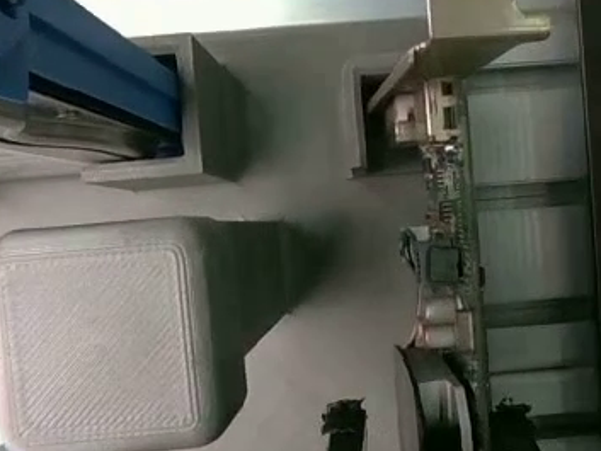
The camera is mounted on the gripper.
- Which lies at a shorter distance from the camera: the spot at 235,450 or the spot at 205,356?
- The spot at 205,356
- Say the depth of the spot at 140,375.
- 8.4 cm
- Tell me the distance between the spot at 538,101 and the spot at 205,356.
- 16.8 cm
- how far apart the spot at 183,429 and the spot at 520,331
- 15.9 cm
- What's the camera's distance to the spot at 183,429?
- 8.4 cm
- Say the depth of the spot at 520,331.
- 21.7 cm
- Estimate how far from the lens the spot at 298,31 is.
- 22.1 cm
